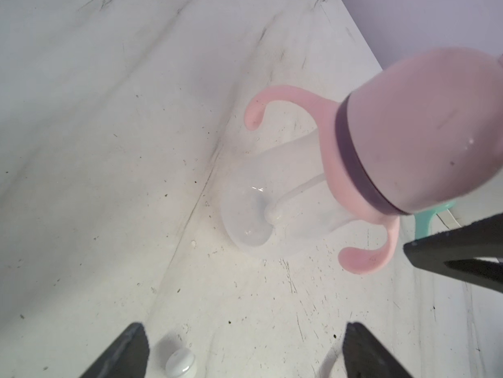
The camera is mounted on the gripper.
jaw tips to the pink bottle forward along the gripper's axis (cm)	4.5
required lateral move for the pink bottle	right
